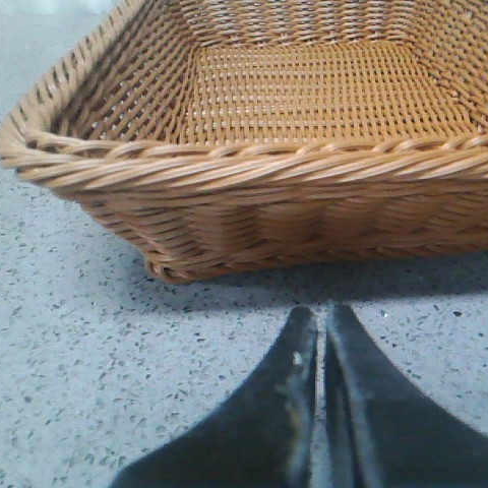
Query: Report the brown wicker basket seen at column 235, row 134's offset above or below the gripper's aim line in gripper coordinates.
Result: up 2.0 centimeters
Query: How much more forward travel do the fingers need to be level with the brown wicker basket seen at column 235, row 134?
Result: 18.3 centimeters
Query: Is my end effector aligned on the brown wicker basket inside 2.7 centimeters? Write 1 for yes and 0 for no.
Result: 0
